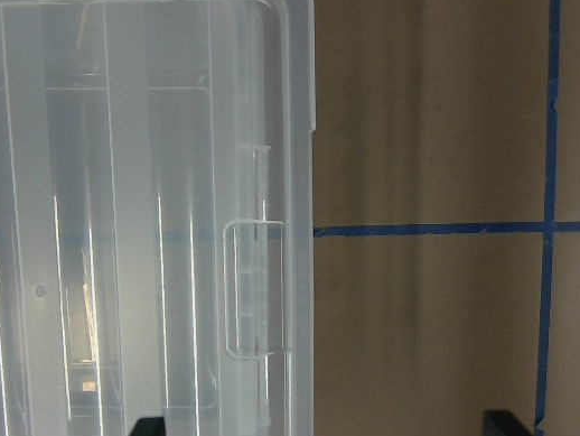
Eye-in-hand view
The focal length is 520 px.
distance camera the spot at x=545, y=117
Its depth is about 491 millimetres.
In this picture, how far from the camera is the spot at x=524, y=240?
It's roughly 501 millimetres from the lens.
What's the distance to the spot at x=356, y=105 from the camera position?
Its depth is about 488 millimetres.
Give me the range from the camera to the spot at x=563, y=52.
485 millimetres.
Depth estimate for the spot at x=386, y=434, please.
I'd estimate 516 millimetres.
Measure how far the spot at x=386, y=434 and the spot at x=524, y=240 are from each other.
About 235 millimetres, straight-line.
